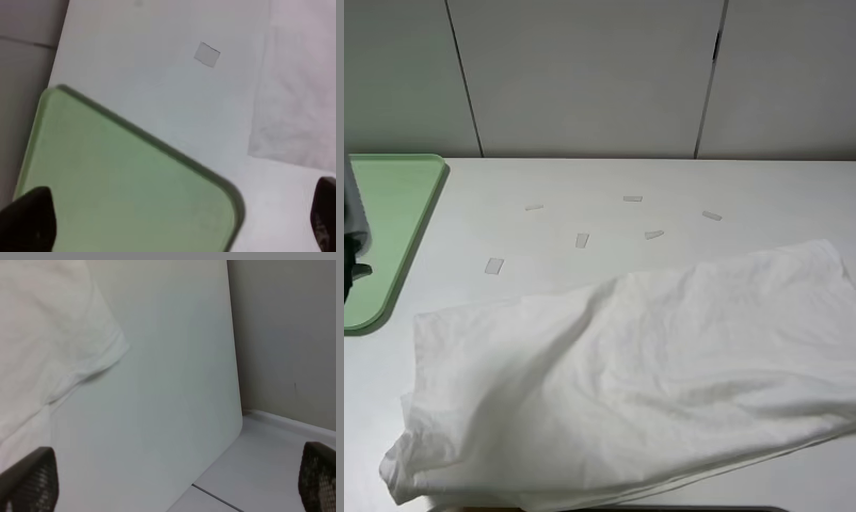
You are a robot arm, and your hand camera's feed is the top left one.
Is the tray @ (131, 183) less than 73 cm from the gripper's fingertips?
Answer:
yes
